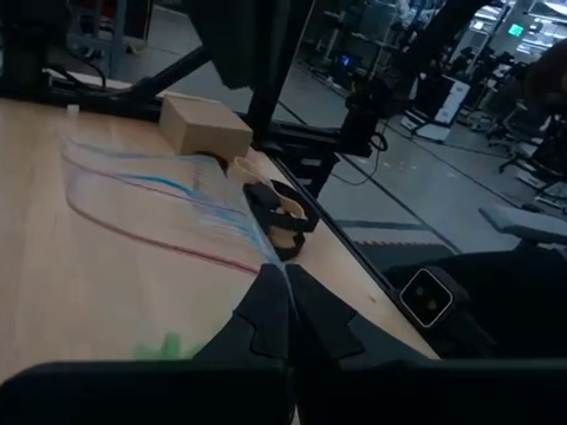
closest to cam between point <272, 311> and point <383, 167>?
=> point <272, 311>
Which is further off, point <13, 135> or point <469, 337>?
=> point <13, 135>
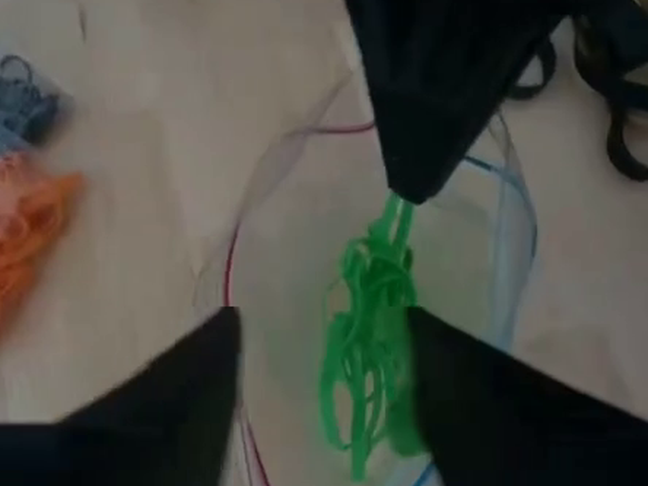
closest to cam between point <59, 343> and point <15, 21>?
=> point <59, 343>
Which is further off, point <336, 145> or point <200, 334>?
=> point <336, 145>
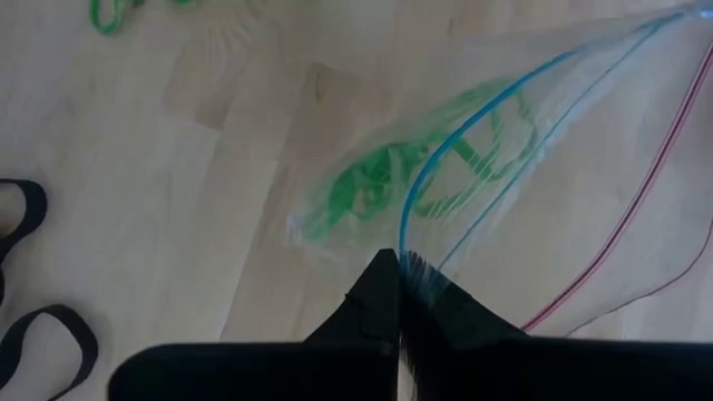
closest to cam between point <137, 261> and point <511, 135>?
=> point <137, 261>
